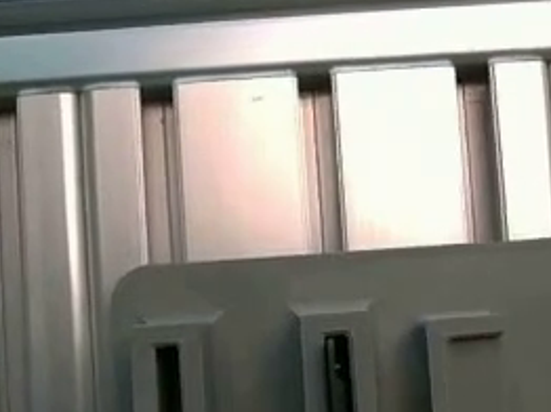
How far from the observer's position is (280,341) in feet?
0.642

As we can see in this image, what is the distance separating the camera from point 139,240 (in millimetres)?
206

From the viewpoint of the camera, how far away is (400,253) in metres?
0.199

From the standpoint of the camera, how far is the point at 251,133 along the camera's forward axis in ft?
0.688

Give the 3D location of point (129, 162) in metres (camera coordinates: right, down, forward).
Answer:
(-0.036, -0.010, 0.209)

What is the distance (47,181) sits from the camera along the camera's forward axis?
0.686 ft

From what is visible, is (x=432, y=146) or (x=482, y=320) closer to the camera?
(x=482, y=320)

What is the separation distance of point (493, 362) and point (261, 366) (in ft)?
0.176

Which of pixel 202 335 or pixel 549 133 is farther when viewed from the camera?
pixel 549 133

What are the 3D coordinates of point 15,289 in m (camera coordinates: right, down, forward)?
(-0.064, 0.021, 0.205)

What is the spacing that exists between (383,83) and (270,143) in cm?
3.2

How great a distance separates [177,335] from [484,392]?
71mm

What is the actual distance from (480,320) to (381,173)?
44 millimetres

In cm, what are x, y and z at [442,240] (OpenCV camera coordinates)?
(4.1, 0.9, 20.5)

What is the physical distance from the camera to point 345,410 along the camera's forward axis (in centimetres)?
17.7

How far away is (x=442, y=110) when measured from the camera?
21.0cm

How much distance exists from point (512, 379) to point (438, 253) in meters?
0.035

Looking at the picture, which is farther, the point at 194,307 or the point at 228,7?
the point at 228,7

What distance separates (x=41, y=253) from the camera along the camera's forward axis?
0.677 ft

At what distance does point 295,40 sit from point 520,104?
58 millimetres

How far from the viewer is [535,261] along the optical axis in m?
0.198
